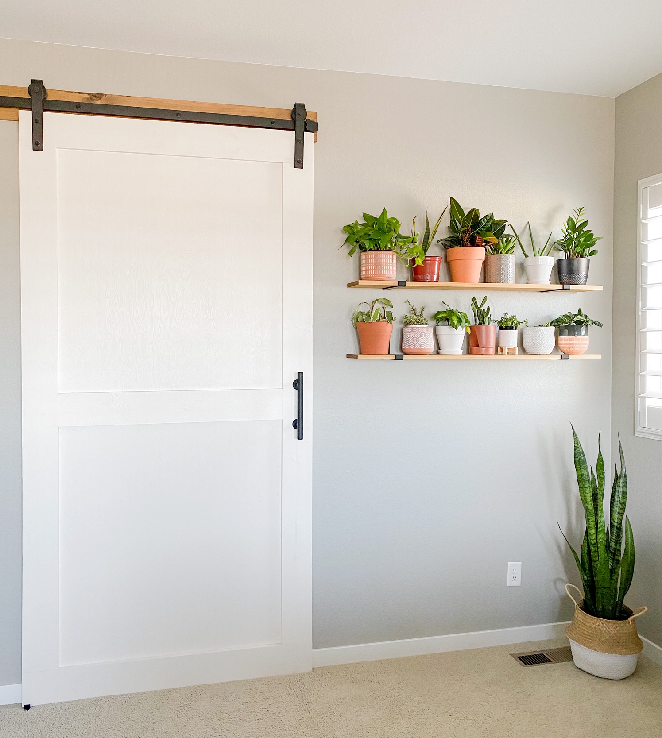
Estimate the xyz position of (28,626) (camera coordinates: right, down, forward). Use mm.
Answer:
(-1103, 938, 2294)

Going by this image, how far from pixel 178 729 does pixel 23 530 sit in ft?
2.92

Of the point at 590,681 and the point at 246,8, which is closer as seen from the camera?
the point at 246,8

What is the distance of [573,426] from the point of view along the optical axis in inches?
110

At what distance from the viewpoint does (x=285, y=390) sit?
247 cm

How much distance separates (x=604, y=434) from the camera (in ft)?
9.33

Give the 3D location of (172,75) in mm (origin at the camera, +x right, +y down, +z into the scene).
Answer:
(-593, -1099, 2360)

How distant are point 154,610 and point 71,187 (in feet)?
5.25

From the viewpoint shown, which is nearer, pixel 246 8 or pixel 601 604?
pixel 246 8

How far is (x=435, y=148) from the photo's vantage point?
8.56 feet

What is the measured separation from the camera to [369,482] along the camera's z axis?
260cm

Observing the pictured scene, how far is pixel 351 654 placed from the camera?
102 inches

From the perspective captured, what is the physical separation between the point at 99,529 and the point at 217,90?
1.71 metres

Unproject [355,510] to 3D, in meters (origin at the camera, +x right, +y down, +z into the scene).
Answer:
(0.10, 0.58, 2.59)

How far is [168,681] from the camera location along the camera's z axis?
2.40 m

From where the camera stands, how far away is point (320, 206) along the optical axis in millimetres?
2503

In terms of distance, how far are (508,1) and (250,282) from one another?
1289mm

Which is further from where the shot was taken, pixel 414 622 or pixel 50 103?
pixel 414 622

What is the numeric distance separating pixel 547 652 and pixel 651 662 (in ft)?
1.33

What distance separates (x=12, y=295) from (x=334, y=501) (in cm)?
144

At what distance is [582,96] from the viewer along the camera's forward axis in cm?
275
